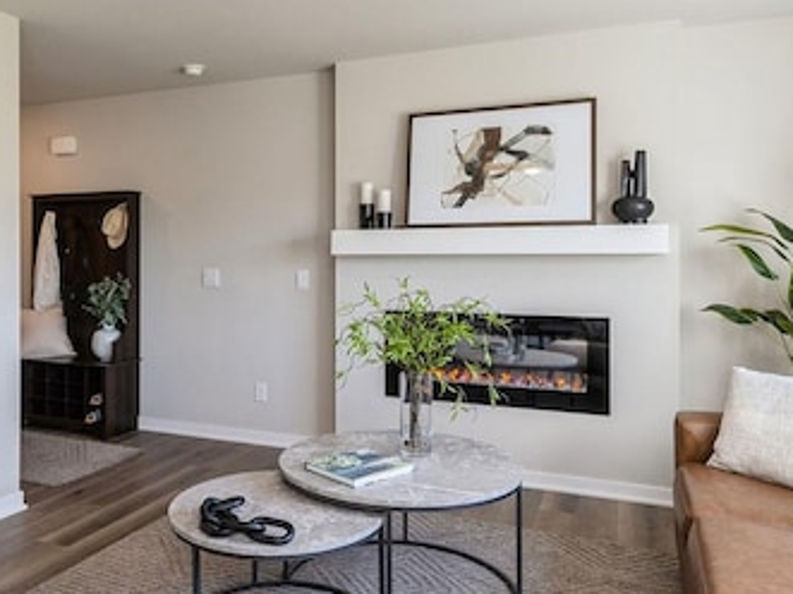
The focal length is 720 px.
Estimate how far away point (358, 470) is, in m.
2.379
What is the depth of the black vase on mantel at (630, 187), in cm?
348.2
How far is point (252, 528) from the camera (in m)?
2.003
